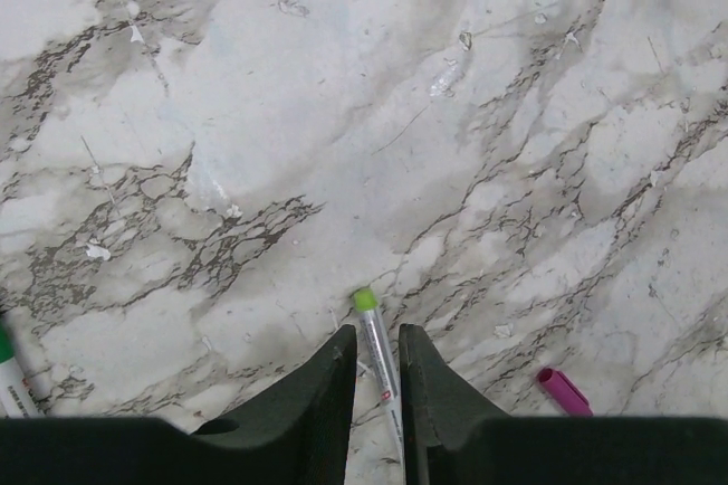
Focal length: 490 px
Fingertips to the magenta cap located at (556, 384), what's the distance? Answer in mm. It's 155 mm.
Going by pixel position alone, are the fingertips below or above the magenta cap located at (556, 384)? In the camera image, the fingertips are above the magenta cap located at (556, 384).
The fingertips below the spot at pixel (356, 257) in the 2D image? Yes.
